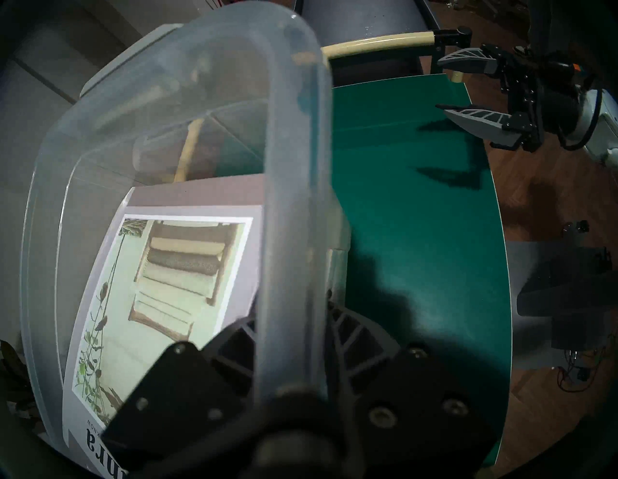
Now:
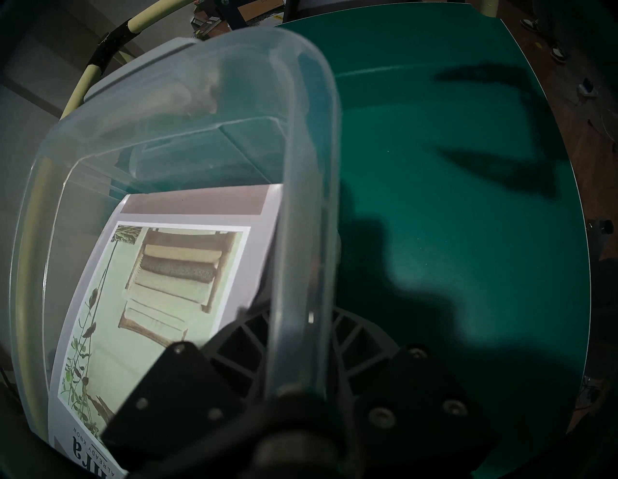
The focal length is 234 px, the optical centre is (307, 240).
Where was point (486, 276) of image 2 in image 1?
[439, 226]
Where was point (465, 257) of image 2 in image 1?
[428, 218]
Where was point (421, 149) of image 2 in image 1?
[408, 169]
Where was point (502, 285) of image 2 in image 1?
[447, 230]
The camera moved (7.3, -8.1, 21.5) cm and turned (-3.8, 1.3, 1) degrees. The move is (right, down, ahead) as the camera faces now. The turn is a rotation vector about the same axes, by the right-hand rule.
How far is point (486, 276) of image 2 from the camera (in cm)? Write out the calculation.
In image 1: (439, 226)
Lens distortion: too large to triangulate
Estimated depth ≈ 16.9 cm
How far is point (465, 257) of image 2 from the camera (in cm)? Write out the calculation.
In image 1: (428, 218)
Lens distortion: too large to triangulate
Estimated depth ≈ 17.7 cm
